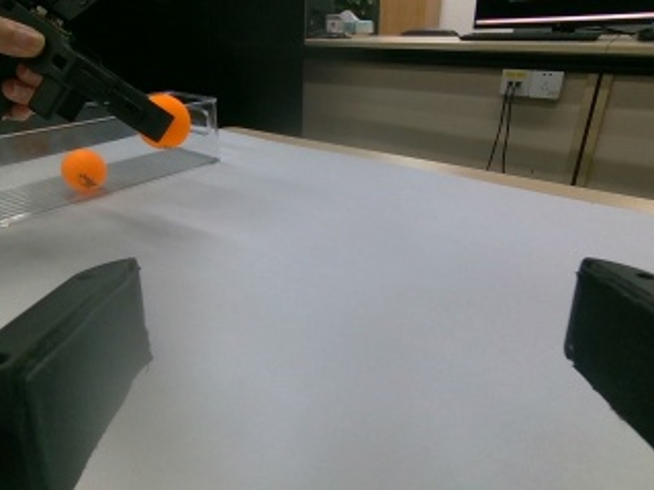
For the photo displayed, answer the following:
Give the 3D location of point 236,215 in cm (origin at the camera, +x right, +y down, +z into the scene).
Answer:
(-7.9, -2.6, 38.4)

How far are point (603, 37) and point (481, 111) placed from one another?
396 mm

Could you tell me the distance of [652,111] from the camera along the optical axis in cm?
125.4

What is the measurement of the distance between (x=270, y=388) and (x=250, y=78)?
1119 mm

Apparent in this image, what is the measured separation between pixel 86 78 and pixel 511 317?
30.0 cm

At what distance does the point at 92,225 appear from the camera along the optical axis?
36.8 centimetres

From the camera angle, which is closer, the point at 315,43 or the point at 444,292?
the point at 444,292

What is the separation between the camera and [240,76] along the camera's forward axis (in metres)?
1.154

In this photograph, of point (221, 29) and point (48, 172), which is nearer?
point (48, 172)

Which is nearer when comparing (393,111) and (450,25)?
(393,111)

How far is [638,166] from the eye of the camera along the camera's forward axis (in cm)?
131.9

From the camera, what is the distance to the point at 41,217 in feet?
1.256

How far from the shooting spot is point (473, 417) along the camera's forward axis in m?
0.190

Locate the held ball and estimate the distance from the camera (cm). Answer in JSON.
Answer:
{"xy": [180, 123], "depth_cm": 32.2}

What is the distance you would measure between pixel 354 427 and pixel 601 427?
0.102m

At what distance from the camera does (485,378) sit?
210 millimetres

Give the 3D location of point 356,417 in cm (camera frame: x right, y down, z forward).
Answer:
(1.3, 7.4, 19.0)

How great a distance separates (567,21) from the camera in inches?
59.33
